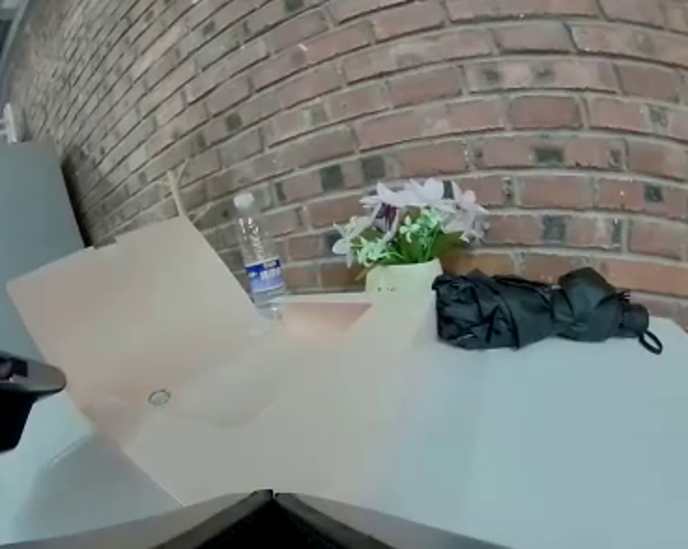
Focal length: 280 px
Prompt: distance from camera to the spot at (x=40, y=368) (metres)? A rough figure will do. Number only.
Response: 0.18

Prompt: What is the depth value of the spot at (x=279, y=105) (metres)? A rough figure will do. Number only.
Response: 0.53

Prompt: Based on this photo, what's the distance between the spot at (x=447, y=396) and the spot at (x=223, y=172) (metres)? A rough figure will do. Number only.
Response: 0.62

Prompt: Compute the depth of the spot at (x=421, y=503) in camera coordinates. (in metres) A rough figure will do. Number only.
Response: 0.14

Prompt: please estimate depth for the spot at (x=447, y=396)
(in metres) A rough figure will do. Number only.
Response: 0.24

